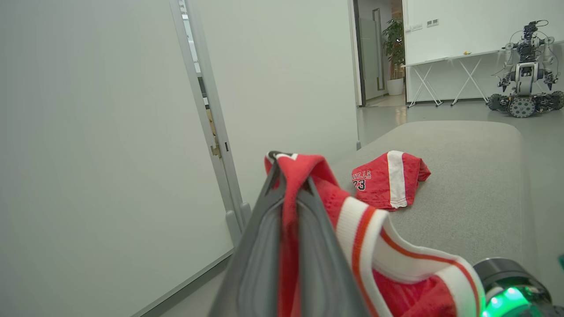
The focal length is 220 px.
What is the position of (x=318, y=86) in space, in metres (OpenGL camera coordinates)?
(0.192, 0.342, -1.129)

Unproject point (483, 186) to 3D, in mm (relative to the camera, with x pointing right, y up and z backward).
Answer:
(468, -81, -485)

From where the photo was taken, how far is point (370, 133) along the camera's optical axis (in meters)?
2.686

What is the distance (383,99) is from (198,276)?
5.024 metres

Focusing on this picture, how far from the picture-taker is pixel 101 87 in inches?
21.38

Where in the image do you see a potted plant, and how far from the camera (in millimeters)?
(394,43), 4486 millimeters

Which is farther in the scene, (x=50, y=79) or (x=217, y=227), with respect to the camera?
(x=217, y=227)

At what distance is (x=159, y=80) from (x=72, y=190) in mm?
368

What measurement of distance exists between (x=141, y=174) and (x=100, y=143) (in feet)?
0.432

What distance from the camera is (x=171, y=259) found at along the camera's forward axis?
693 millimetres

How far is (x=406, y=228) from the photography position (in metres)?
0.414

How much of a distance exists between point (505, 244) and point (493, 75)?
3632 mm

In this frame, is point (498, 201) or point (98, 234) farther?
point (98, 234)

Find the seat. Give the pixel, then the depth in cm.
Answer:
[467, 185], 49.7 cm

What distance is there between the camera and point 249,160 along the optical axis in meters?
0.869

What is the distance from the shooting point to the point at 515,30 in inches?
95.98

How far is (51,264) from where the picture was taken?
0.491 metres

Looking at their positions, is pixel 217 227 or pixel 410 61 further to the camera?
pixel 410 61

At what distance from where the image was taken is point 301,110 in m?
1.048
